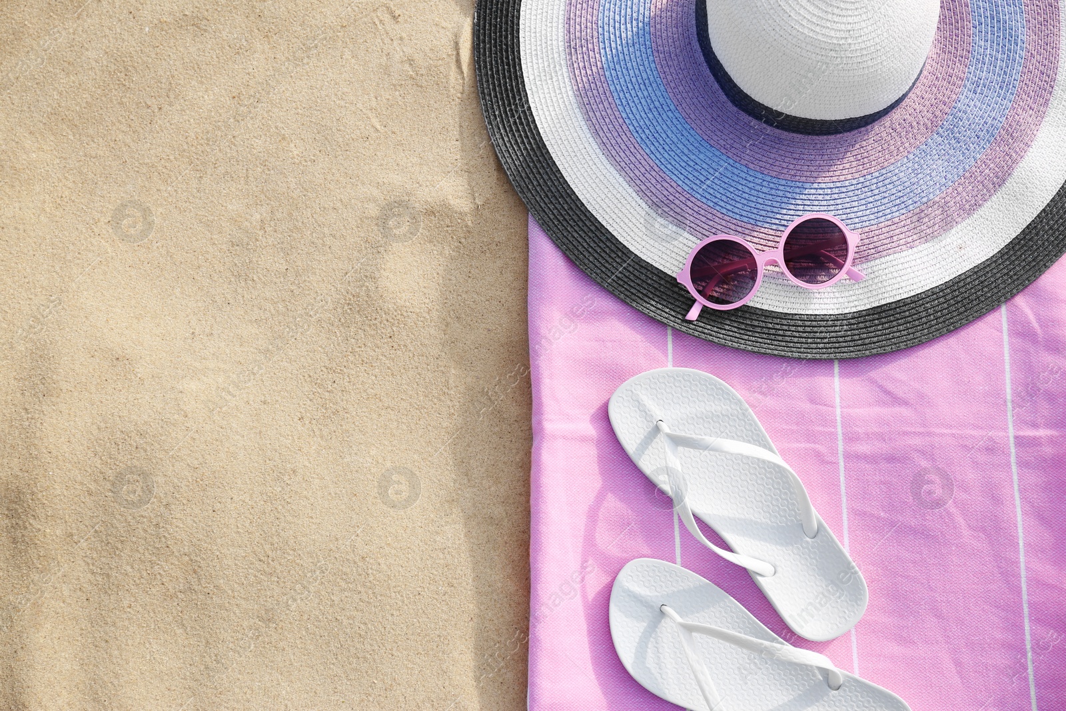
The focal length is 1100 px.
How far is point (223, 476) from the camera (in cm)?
85.8
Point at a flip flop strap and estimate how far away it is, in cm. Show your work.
Position in the image: (754, 454)
Edges: (660, 420), (813, 508)
Apparent span = sqrt((813 - 660)^2 + (508 - 420)^2) = 177 px
Real span: about 13.6 cm
Depth = focal length * real span / apparent span = 1100 * 13.6 / 177 = 84.5 cm
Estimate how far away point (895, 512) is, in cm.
87.8
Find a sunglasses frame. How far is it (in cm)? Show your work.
Position in the image: (769, 259)
Edges: (679, 282), (858, 242)
Apparent span = sqrt((858 - 679)^2 + (282 - 242)^2) = 183 px
Real span: about 14.3 cm
Depth = focal length * real span / apparent span = 1100 * 14.3 / 183 = 86.0 cm
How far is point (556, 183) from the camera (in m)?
0.87
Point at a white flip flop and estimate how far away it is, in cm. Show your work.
Position in the image: (738, 494)
Edges: (635, 376), (853, 626)
Apparent span = sqrt((853 - 635)^2 + (626 - 376)^2) = 332 px
Real span: about 26.4 cm
Depth = focal length * real span / apparent span = 1100 * 26.4 / 332 = 87.5 cm
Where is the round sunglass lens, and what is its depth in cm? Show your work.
Position in the image: (724, 272)
Edges: (692, 273), (758, 271)
Apparent span = sqrt((758 - 692)^2 + (273 - 271)^2) = 66 px
Real span: about 5.2 cm
Depth = focal length * real span / apparent span = 1100 * 5.2 / 66 = 86.7 cm
